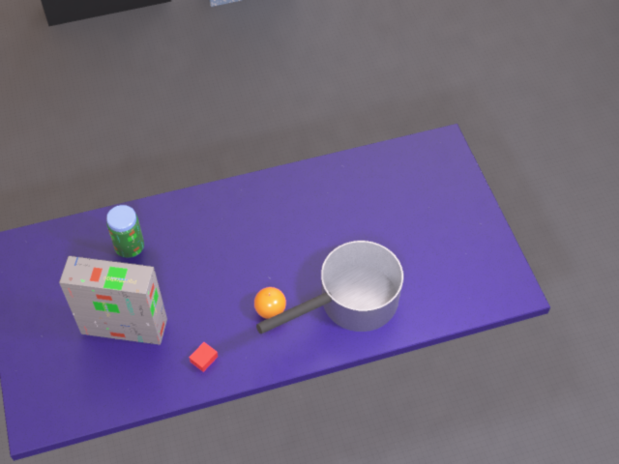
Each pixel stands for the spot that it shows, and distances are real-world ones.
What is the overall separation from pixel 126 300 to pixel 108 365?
0.635 feet

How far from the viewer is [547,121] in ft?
11.418

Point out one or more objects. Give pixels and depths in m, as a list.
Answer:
- box (114,300): 1.843 m
- pot (353,286): 2.052 m

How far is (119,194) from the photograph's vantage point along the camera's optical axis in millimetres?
3296

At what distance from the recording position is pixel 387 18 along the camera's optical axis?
378.1cm

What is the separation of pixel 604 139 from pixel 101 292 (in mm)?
2226

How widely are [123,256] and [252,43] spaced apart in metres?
1.806

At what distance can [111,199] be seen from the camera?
328.5 cm

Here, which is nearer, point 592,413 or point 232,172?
point 592,413

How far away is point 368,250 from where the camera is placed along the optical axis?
6.664 feet

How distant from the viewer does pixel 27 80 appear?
3.598 m

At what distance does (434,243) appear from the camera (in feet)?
6.952

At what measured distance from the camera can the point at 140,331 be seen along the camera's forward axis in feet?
6.358

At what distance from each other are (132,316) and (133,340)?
0.360 feet

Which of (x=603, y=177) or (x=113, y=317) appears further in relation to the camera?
(x=603, y=177)

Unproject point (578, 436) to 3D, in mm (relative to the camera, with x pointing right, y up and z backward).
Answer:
(797, -605, -2798)

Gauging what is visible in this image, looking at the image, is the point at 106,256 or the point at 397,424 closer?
the point at 106,256

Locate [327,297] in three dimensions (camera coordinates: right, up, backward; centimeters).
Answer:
(3.7, -13.3, -193.2)
